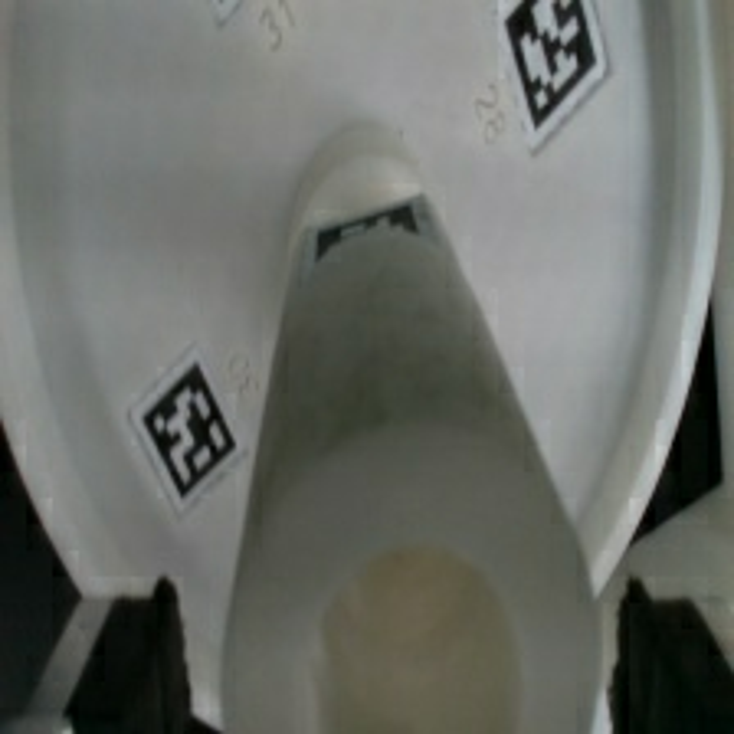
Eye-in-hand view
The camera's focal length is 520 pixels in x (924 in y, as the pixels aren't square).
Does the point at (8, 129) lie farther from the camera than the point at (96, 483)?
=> nope
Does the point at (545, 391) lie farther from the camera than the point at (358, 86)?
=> yep
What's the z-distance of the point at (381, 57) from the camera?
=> 14.5 cm
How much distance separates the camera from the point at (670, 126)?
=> 15.7 cm
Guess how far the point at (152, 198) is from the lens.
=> 14.7 cm
